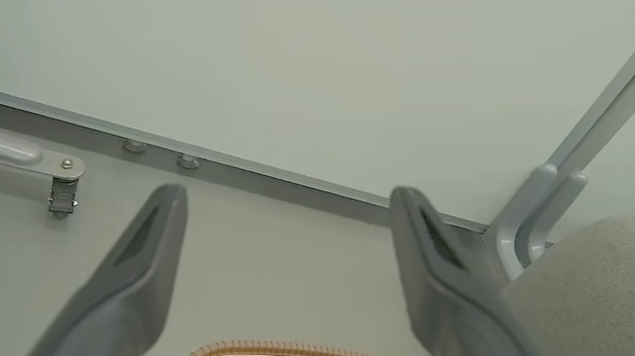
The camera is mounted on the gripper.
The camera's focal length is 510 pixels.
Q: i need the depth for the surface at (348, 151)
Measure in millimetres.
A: 822
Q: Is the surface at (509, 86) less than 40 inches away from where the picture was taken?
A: yes
